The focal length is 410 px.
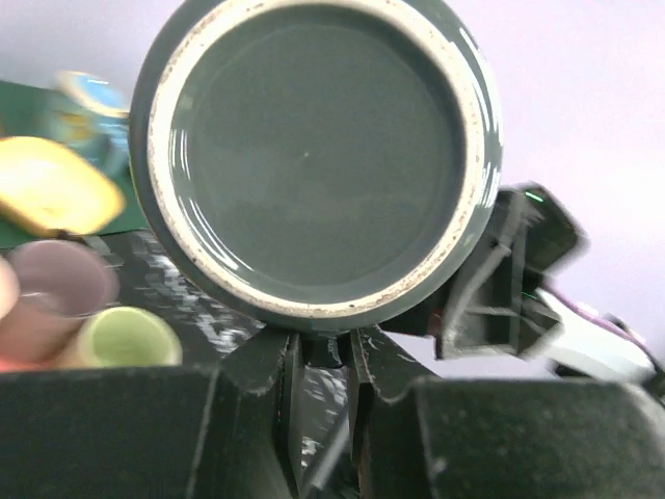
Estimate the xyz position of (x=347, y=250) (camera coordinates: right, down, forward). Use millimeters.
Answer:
(3, -1, 94)

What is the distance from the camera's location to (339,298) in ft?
0.309

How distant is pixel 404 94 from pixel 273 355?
0.206ft

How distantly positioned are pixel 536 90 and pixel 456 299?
62.7cm

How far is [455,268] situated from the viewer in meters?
0.094

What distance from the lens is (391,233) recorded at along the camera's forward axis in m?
0.093

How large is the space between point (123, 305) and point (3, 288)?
19.0 cm

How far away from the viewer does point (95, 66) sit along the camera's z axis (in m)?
0.688

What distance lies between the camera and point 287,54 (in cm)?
8.4

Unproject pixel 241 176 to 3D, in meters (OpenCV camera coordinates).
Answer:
(-0.020, -0.017, 0.089)

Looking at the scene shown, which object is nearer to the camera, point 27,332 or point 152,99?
point 152,99

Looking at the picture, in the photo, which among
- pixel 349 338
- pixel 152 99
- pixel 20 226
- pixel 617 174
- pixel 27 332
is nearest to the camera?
pixel 152 99

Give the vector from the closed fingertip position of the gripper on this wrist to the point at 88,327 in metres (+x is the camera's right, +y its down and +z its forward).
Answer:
(-0.211, 0.046, 0.199)

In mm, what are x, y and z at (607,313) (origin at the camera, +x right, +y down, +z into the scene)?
(494, 109, 725)

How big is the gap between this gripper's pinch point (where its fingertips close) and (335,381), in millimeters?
624

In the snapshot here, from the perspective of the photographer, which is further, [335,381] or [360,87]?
[335,381]

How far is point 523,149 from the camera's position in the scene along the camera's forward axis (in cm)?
71.0

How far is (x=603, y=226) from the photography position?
2.299 feet

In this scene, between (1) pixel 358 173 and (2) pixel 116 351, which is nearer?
(1) pixel 358 173

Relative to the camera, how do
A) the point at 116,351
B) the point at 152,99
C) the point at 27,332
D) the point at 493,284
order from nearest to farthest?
1. the point at 152,99
2. the point at 493,284
3. the point at 27,332
4. the point at 116,351

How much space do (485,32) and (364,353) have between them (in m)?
0.758

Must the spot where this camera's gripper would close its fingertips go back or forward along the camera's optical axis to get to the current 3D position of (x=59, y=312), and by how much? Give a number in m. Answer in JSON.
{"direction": "forward", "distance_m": 0.193}

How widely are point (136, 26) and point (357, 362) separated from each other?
796 mm

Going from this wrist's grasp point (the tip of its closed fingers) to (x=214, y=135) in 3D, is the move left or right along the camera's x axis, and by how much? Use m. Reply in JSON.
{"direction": "left", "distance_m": 0.024}

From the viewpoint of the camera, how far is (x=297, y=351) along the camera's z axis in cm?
9.8

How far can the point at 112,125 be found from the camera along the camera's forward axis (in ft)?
1.812
